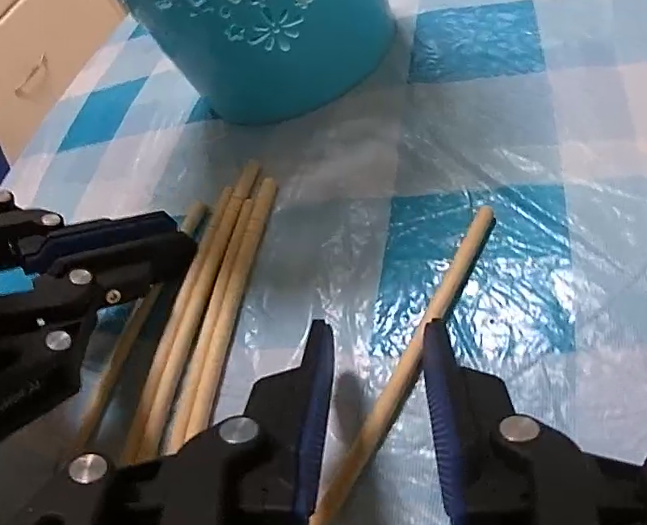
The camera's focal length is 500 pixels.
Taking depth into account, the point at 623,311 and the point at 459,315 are 1.8 inches apart.
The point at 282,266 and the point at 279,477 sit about 3.8 inches from each other.
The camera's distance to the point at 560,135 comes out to 5.8 inches.
